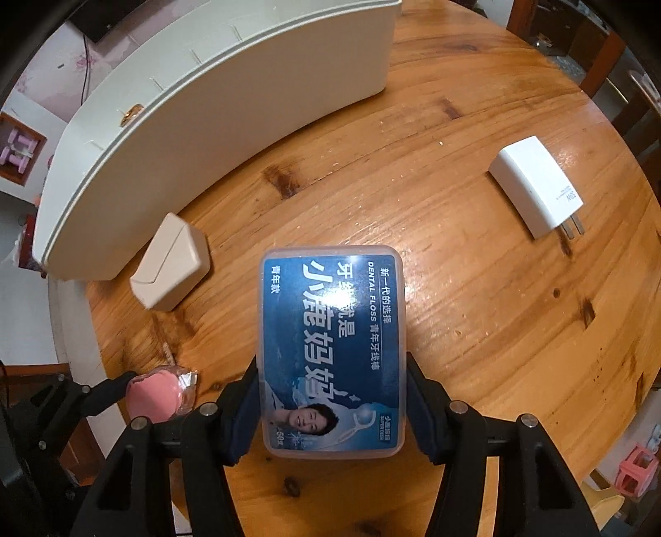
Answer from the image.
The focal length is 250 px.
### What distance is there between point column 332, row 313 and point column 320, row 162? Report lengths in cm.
9.1

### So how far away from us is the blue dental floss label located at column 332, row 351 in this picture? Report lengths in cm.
7.9

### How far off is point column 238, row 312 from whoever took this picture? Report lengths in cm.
12.5

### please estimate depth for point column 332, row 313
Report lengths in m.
0.080

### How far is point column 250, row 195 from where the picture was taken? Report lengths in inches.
5.2

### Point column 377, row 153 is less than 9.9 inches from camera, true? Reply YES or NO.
YES.

